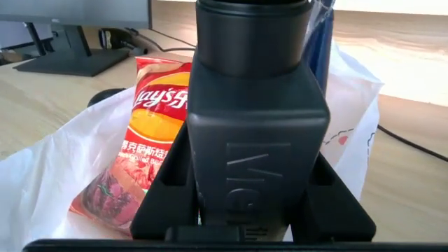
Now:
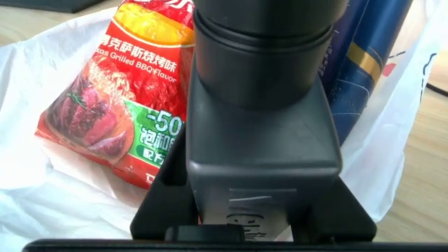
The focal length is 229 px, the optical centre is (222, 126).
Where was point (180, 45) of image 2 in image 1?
hidden
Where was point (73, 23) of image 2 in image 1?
[98, 107]
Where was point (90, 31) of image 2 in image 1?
[110, 111]
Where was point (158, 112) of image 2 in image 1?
hidden
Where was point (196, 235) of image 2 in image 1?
on the gripper
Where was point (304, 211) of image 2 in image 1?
on the gripper
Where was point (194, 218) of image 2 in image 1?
on the gripper
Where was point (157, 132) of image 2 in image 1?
hidden
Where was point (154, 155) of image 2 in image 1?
hidden
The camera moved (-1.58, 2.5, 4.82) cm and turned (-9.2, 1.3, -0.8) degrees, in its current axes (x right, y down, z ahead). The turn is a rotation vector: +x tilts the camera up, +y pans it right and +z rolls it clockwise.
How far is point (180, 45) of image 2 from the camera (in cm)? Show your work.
In image 1: hidden, so can't triangulate
Estimated depth: about 13.0 cm
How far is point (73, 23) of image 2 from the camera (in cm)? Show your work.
In image 1: (98, 107)
Lens distortion: small
Corrected for the turn = (98, 107) rotated by (9.2, -1.3, 0.8) degrees = (88, 67)
Disparity in y = 67 - 23 = 44 px
Pixels from centre = 67 - 126 = -59 px
Depth = (focal length * move down - pixels from centre * move ahead) / disparity = (229 * 2.5 - (-59) * 4.82) / 44 = (572.5 - (-284.38)) / 44 = 856.88 / 44 = 19.5 cm
